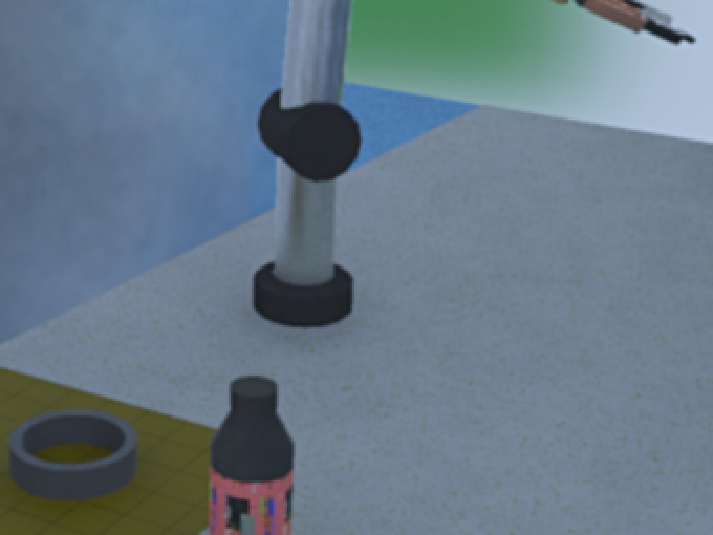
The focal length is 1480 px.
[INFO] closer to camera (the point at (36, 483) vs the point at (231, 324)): the point at (36, 483)
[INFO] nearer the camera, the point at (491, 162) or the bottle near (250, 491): the bottle near (250, 491)
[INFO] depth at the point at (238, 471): 0.909 m
